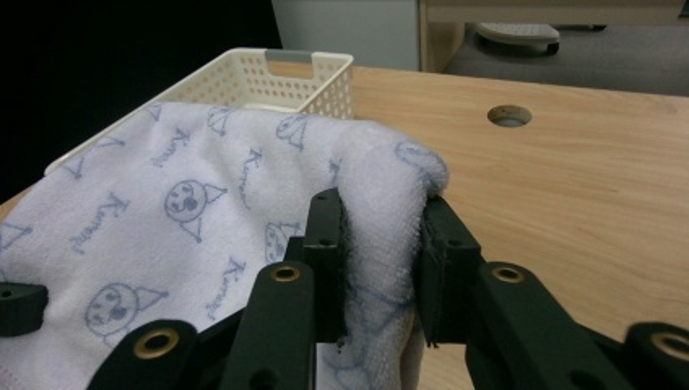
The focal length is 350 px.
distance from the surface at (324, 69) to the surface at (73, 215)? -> 358 mm
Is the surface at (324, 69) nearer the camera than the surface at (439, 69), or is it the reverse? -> The surface at (324, 69)
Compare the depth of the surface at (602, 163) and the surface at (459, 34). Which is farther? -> The surface at (459, 34)
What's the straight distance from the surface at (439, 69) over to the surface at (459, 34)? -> 294 mm
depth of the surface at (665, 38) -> 1597 mm
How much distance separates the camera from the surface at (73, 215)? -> 137 mm
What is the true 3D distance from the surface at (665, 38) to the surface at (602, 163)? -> 1871 mm
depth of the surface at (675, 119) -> 368 mm
